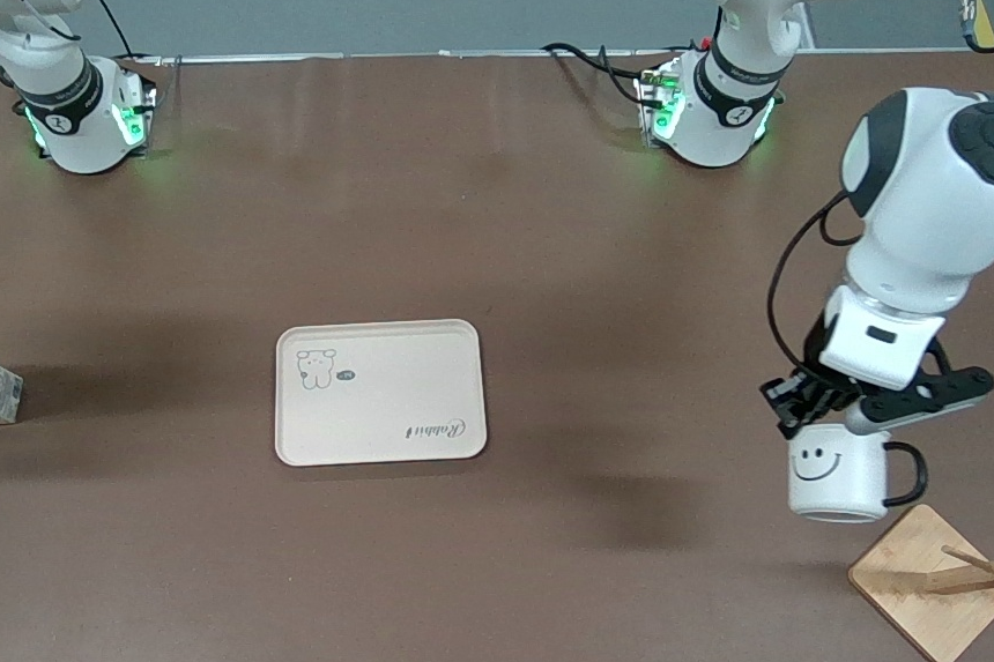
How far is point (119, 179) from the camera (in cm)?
127.9
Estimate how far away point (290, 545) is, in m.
1.060
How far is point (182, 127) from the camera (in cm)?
131.0
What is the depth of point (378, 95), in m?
1.317
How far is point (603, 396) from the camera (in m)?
1.129
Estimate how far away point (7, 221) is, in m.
1.251
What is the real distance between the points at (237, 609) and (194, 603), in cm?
6.0
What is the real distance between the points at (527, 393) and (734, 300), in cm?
36.2
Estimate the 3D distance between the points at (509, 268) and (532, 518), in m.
0.400
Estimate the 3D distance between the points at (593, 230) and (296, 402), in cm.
54.9
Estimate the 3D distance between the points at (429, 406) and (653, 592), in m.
0.401
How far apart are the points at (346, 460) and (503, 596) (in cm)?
28.9
